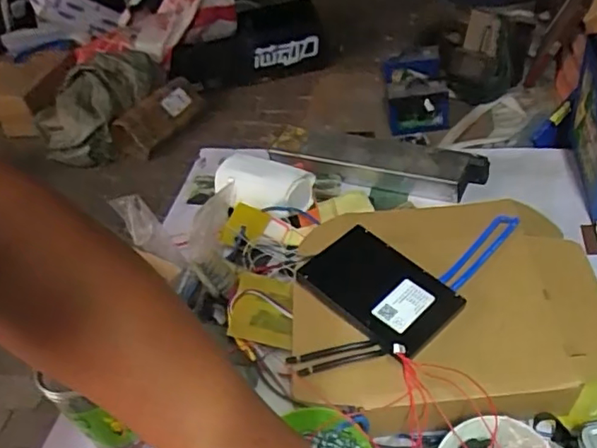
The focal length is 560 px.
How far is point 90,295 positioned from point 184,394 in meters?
0.077

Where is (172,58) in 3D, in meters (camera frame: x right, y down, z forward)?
(-0.543, -0.721, 2.698)

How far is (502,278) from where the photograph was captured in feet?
1.946

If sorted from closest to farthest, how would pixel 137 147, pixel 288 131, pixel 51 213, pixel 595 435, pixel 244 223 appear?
pixel 51 213
pixel 595 435
pixel 244 223
pixel 288 131
pixel 137 147

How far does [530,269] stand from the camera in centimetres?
58.7

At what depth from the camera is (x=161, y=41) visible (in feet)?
9.072

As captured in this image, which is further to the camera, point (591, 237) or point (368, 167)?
point (368, 167)

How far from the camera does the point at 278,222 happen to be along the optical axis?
80.7 cm

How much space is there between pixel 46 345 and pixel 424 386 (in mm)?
332

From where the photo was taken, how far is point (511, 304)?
57.4 centimetres

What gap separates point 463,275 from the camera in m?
0.610

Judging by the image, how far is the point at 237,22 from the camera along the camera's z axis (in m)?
2.467

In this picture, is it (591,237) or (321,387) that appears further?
(591,237)

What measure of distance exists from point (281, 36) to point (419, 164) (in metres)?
1.783

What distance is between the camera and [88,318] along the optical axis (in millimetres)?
321

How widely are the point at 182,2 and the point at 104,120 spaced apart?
0.692 metres

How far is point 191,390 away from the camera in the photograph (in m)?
0.308

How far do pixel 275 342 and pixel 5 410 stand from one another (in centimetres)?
128.4

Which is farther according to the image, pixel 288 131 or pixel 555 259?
pixel 288 131

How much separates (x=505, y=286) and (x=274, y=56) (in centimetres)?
212.1

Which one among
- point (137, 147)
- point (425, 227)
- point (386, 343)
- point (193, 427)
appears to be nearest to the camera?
point (193, 427)

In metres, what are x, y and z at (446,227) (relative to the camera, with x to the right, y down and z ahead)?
(0.181, 0.004, 0.668)

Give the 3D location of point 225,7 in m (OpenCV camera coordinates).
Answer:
(-0.280, -0.871, 2.475)
